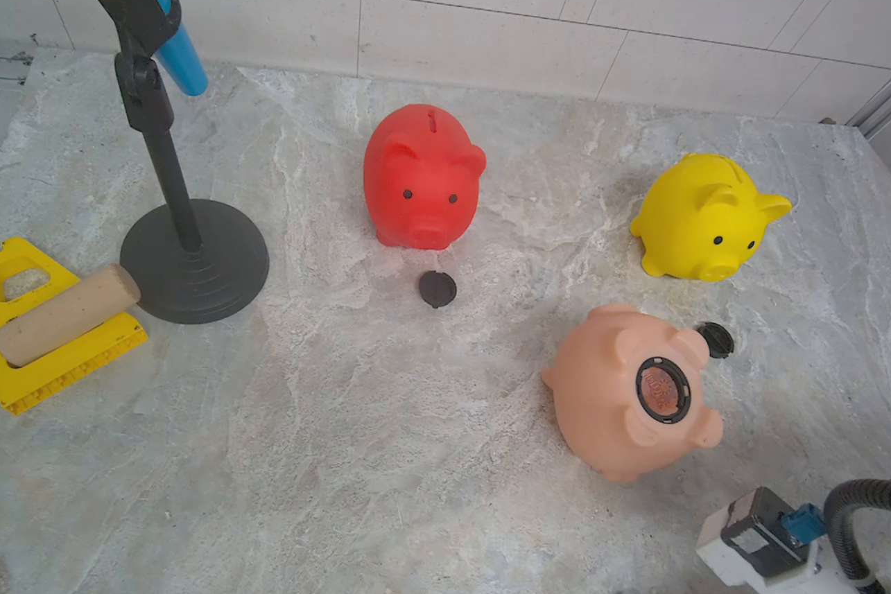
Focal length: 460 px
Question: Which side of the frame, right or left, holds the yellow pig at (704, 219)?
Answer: right

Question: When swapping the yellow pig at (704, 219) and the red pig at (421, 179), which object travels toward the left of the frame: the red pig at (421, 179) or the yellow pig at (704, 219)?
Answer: the yellow pig

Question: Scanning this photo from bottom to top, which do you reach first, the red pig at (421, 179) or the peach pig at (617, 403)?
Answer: the peach pig

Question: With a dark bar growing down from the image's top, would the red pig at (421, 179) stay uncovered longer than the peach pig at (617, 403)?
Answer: no

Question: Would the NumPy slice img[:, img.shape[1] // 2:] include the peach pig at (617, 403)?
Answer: yes

